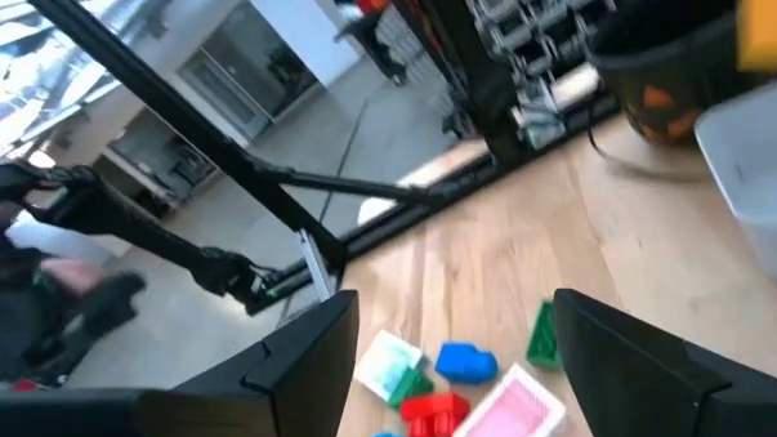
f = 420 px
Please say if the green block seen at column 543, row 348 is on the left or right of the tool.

Right.

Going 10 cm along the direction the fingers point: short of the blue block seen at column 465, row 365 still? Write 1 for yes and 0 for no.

1

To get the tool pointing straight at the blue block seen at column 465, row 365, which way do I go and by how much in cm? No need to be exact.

Right 4 cm / down 21 cm.

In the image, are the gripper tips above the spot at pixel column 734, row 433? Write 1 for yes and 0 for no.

1.

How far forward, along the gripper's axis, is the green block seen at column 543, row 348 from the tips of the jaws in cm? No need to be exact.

Roughly 22 cm.

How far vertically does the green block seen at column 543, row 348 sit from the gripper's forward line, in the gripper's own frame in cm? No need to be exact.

Down 17 cm.

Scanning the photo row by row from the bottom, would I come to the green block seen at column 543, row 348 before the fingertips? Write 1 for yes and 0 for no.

1.

